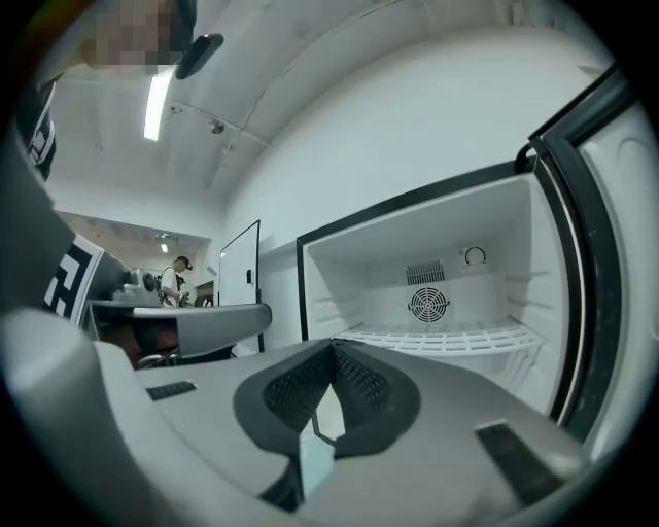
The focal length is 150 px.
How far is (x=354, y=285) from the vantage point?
40.1cm

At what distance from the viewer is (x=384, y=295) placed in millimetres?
387

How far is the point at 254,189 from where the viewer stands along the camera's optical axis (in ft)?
5.104

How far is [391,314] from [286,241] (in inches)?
34.11

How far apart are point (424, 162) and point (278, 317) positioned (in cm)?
136.1

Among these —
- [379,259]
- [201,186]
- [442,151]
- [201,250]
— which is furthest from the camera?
[201,250]

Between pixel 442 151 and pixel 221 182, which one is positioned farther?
pixel 221 182

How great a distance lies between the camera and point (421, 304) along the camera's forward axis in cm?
32.8

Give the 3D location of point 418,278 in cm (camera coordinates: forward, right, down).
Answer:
(33.9, 20.7, 3.7)

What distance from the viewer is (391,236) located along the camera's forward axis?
0.252 m

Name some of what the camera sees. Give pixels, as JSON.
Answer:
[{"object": "wire shelf", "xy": [452, 337]}, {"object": "person", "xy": [172, 278]}]

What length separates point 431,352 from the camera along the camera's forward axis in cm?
16.9

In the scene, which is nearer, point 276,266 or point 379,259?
point 379,259

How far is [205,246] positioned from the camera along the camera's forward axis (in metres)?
2.482

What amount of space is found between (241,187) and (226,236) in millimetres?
780

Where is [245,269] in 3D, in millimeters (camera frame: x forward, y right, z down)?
(1207, -714, 52)

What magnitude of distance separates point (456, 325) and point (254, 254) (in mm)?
1229

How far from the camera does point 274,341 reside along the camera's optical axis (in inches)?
48.03
